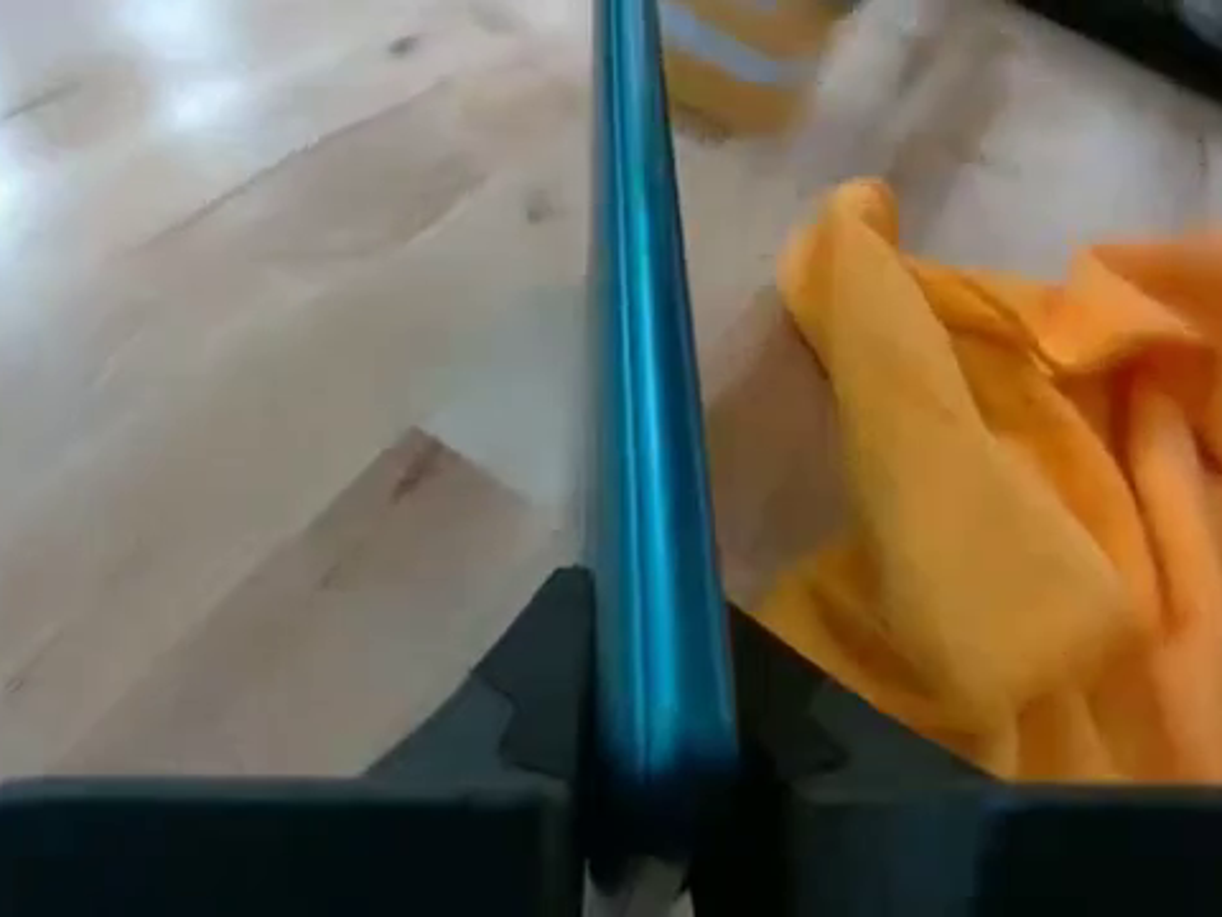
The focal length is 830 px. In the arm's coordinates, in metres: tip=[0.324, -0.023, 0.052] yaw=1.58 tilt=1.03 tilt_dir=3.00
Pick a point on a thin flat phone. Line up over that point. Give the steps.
Thin flat phone: pixel (640, 383)
Spot straight below the gripper: (501, 775)
Error right in the picture ~ -0.009 m, ignoring height (the point only appears right of the landing spot because of the viewpoint)
Error up in the picture ~ 0.005 m
Picture right, in the arm's axes = (cos(yaw), sin(yaw)) = (cos(1.58), sin(1.58)) = (-0.009, 1.000)
Picture up, in the arm's axes = (-sin(yaw), cos(yaw)) = (-1.000, -0.009)
Move = error right * picture right + error up * picture up = -0.009 * (-0.009, 1.000) + 0.005 * (-1.000, -0.009) = (-0.005, -0.009) m
Target = tip + move = (0.324, -0.023) + (-0.005, -0.009) = (0.319, -0.032) m
Length of the move = sqrt((-0.005)**2 + (-0.009)**2) = 0.010 m
Lined up to begin with (within 0.02 m)? 0.010 < 0.02, so yes
